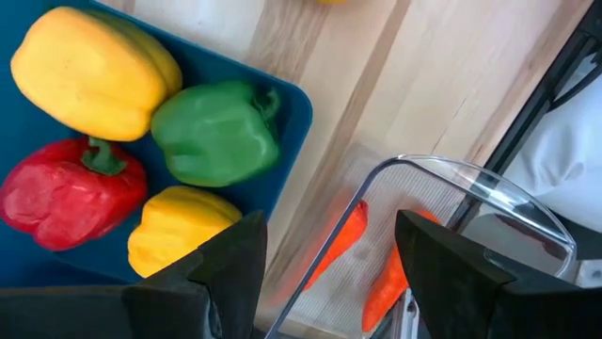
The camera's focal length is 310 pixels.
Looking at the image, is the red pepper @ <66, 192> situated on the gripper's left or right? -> It's left for the red pepper @ <66, 192>.
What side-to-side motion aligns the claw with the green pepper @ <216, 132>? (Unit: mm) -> Best guess: 65 mm left.
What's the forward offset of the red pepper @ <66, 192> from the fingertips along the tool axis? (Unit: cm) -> Still 8.8 cm.
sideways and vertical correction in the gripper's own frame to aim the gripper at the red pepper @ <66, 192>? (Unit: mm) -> The gripper should go 169 mm left and 26 mm down.
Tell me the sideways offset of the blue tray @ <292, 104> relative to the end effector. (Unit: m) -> It's 0.019 m left.
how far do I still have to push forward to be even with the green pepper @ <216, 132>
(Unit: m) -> Looks like 0.092 m.
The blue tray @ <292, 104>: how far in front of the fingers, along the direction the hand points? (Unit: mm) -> Roughly 125 mm ahead of the tips.
